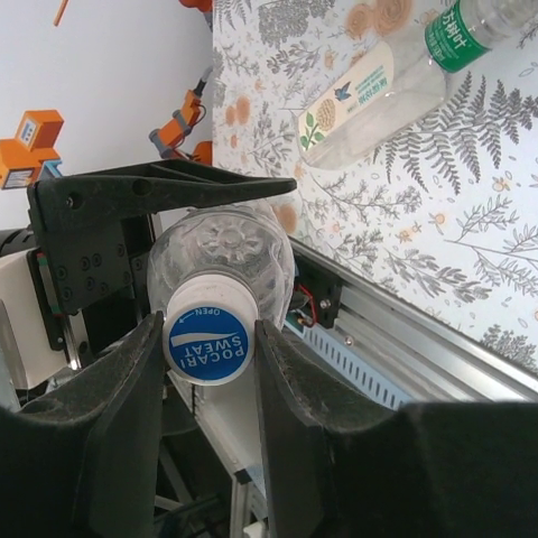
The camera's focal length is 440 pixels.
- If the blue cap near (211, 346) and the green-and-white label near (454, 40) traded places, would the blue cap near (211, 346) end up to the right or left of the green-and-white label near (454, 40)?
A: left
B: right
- B: right
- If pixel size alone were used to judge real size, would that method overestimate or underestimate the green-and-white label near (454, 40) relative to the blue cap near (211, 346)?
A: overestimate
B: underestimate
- B: underestimate
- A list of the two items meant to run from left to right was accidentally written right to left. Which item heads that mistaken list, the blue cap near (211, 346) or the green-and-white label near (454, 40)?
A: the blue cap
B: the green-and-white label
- B: the green-and-white label
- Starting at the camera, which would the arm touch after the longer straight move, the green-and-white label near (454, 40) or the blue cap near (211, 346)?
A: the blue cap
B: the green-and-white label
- B: the green-and-white label
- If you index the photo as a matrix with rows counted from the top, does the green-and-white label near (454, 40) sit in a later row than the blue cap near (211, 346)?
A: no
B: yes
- A: no
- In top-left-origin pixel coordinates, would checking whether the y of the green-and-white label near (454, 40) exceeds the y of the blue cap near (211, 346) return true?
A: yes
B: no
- B: no
